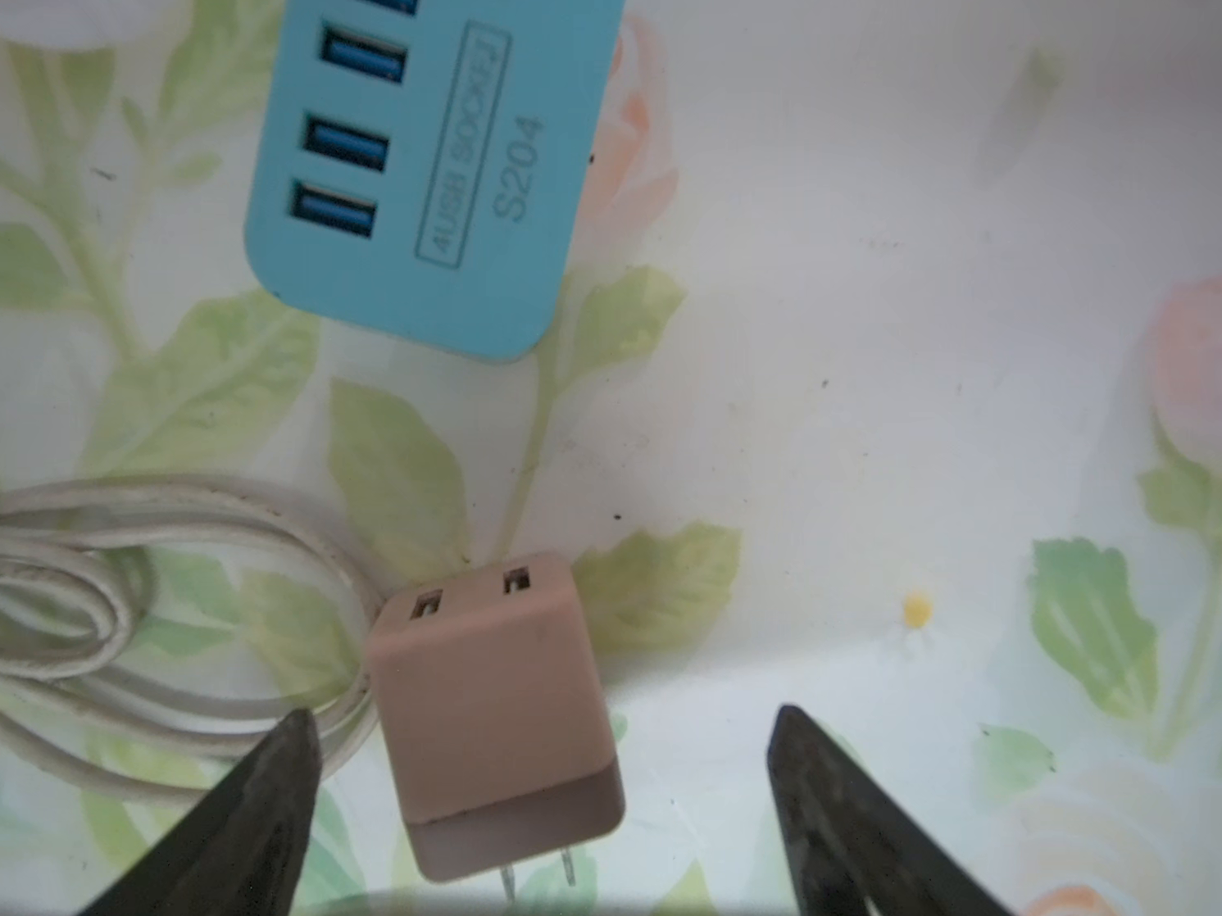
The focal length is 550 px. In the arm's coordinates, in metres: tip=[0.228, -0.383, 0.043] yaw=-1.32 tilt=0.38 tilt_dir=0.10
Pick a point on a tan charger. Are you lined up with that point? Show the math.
Tan charger: pixel (492, 704)
Where the gripper would land: (549, 719)
Gap right in the picture ≈ -0.011 m
Gap up in the picture ≈ 0.003 m
Picture right, in the arm's axes = (cos(yaw), sin(yaw)) = (cos(-1.32), sin(-1.32)) = (0.248, -0.969)
Picture up, in the arm's axes = (-sin(yaw), cos(yaw)) = (0.969, 0.248)
Move = gap right * picture right + gap up * picture up = -0.011 * (0.248, -0.969) + 0.003 * (0.969, 0.248) = (0.000, 0.011) m
Target = tip + move = (0.228, -0.383) + (0.000, 0.011) = (0.228, -0.372) m
Distance to move = sqrt(0.000^2 + 0.011^2) = 0.011 m
Lined up (within 0.02 m)? 0.011 < 0.02, so yes
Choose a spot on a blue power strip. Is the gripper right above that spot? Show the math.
Blue power strip: pixel (438, 151)
Where the gripper would land: (549, 719)
Gap right in the picture ≈ -0.017 m
Gap up in the picture ≈ 0.092 m
Picture right, in the arm's axes = (cos(yaw), sin(yaw)) = (cos(-1.32), sin(-1.32)) = (0.248, -0.969)
Picture up, in the arm's axes = (-sin(yaw), cos(yaw)) = (0.969, 0.248)
Move = gap right * picture right + gap up * picture up = -0.017 * (0.248, -0.969) + 0.092 * (0.969, 0.248) = (0.085, 0.039) m
Target = tip + move = (0.228, -0.383) + (0.085, 0.039) = (0.313, -0.344) m
Distance to move = sqrt(0.085^2 + 0.039^2) = 0.094 m
Lined up (within 0.02 m)? 0.094 >= 0.02, so no
